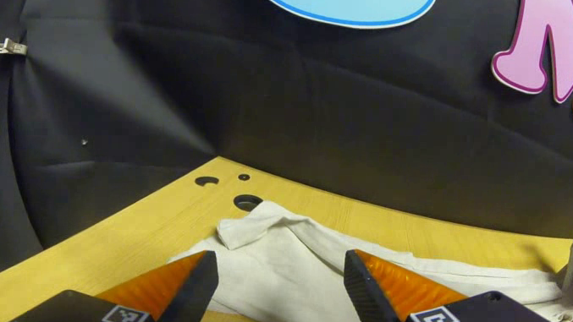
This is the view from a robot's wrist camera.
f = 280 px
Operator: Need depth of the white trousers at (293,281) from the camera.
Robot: 29.5cm
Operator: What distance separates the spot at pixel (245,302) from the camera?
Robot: 25.1cm
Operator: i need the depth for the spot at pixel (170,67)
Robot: 45.4cm
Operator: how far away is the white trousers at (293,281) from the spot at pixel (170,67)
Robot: 45.9cm
